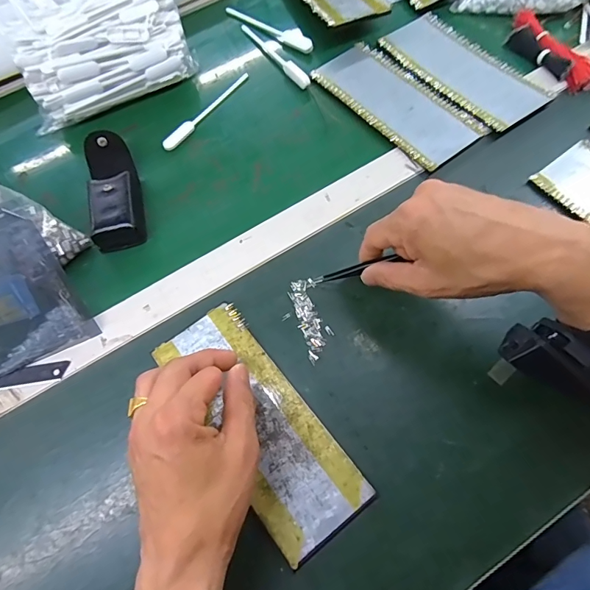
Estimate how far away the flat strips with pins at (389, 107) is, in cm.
47.9
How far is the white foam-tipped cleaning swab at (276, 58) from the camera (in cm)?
52.4
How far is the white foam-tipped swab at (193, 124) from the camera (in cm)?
49.7
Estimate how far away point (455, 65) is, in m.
0.49
